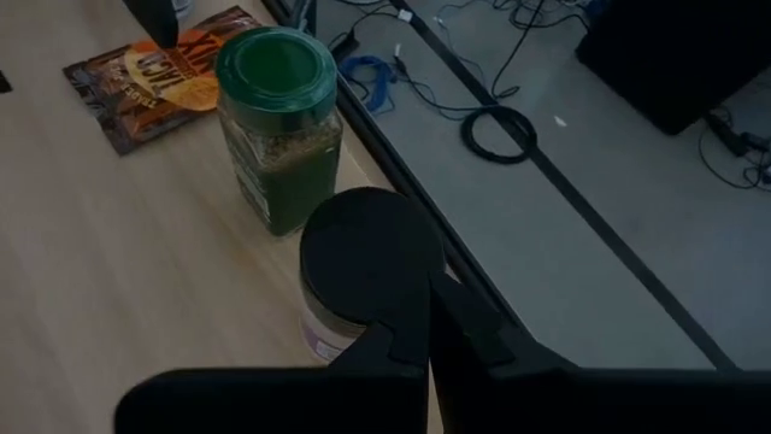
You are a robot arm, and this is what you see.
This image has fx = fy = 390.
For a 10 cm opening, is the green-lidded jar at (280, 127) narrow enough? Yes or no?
yes
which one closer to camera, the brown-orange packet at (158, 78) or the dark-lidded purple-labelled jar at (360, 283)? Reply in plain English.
The dark-lidded purple-labelled jar.
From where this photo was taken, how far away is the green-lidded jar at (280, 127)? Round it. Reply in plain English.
Maybe 15 cm.
